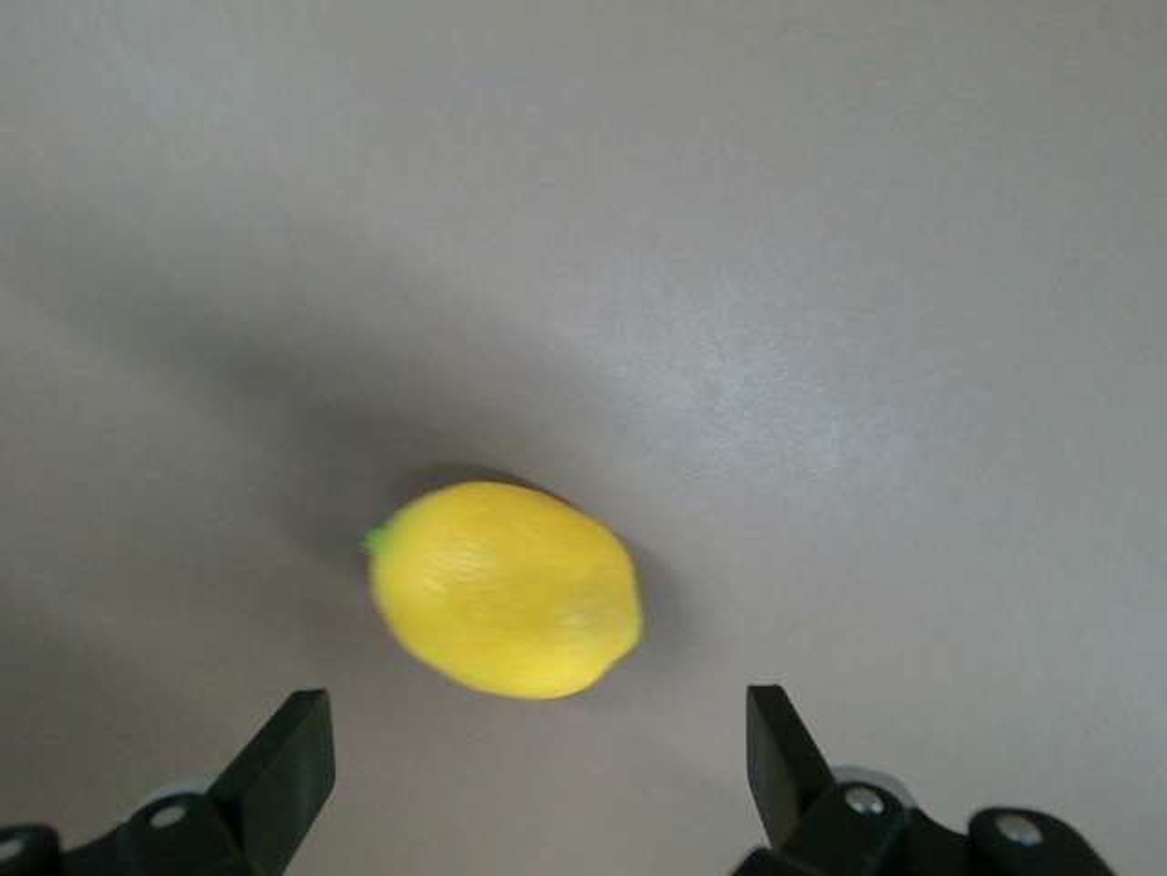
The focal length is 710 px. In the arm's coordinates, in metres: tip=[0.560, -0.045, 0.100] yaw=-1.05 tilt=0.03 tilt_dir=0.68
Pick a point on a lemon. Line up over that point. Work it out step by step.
Lemon: pixel (504, 588)
Spot straight below the gripper: (550, 634)
Offset right in the image ≈ -0.013 m
Offset up in the image ≈ 0.013 m
Image right, in the arm's axes = (cos(yaw), sin(yaw)) = (cos(-1.05), sin(-1.05)) = (0.498, -0.867)
Image up, in the arm's axes = (-sin(yaw), cos(yaw)) = (0.867, 0.498)
Move = offset right × image right + offset up × image up = -0.013 × (0.498, -0.867) + 0.013 × (0.867, 0.498) = (0.005, 0.018) m
Target = tip + move = (0.560, -0.045) + (0.005, 0.018) = (0.565, -0.027) m
Distance to move = √(0.005² + 0.018²) = 0.019 m
Lined up before the move (within 0.02 m)? 0.019 < 0.02, so yes
